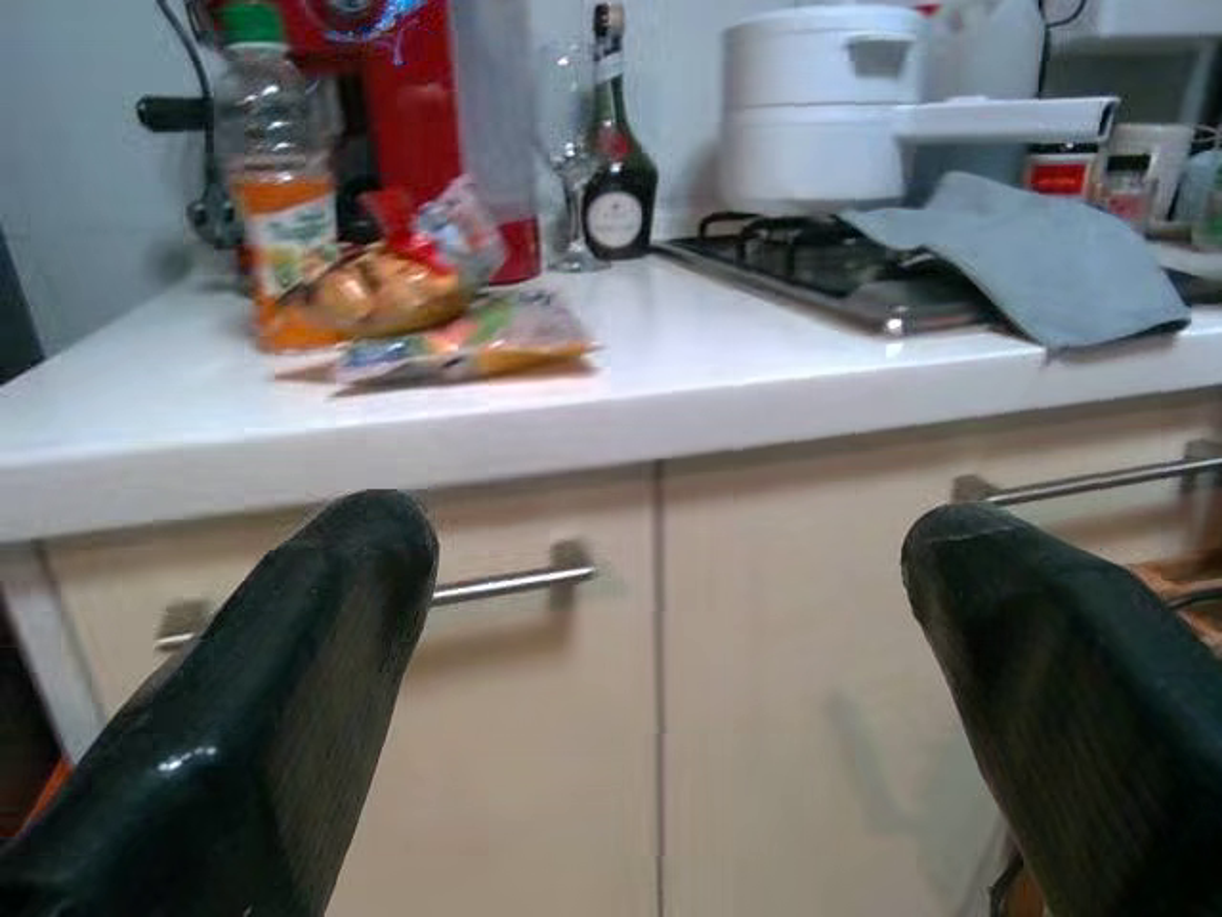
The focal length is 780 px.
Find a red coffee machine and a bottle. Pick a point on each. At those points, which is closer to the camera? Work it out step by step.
Red coffee machine: pixel (430, 94), depth ≈ 55.6 cm
Bottle: pixel (273, 148), depth ≈ 40.1 cm
Comparison: 40.1 < 55.6
Closer to the camera: bottle
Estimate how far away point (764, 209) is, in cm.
70.8
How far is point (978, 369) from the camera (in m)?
0.404
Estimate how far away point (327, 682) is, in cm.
6.9
